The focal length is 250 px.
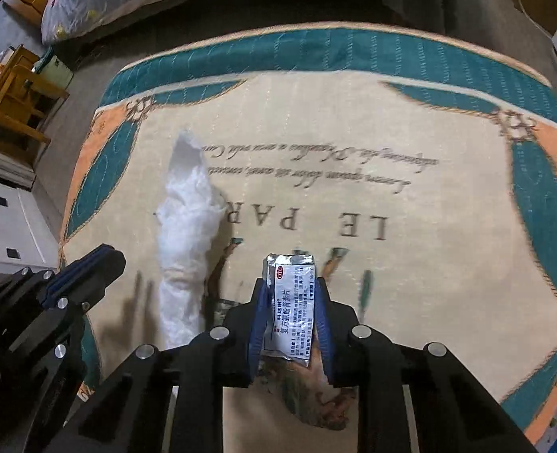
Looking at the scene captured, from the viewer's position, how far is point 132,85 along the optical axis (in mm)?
197

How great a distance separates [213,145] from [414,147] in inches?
5.15

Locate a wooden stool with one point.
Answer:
[18, 98]

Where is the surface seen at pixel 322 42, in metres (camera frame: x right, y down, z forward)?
(0.032, -0.140, 0.147)

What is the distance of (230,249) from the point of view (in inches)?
5.61

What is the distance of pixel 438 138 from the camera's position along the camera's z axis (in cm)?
12.1

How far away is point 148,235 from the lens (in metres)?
0.160

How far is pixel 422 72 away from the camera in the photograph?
0.422ft

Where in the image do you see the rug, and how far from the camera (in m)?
(414,286), 0.113 m

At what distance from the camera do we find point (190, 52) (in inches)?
6.90

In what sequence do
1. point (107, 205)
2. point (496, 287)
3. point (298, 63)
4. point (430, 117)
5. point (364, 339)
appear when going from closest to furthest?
point (364, 339) < point (496, 287) < point (430, 117) < point (298, 63) < point (107, 205)

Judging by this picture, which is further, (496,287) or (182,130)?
(182,130)

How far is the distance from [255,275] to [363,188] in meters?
0.077

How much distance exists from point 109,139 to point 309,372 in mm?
265

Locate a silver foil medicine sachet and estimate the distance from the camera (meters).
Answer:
(292, 306), 0.118 meters

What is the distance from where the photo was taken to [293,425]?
0.112 metres

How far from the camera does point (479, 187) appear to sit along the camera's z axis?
4.30 inches

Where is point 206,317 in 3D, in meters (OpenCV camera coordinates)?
(-0.044, 0.055, 0.138)

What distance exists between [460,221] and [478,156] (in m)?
0.047

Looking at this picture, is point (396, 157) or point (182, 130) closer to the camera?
point (396, 157)
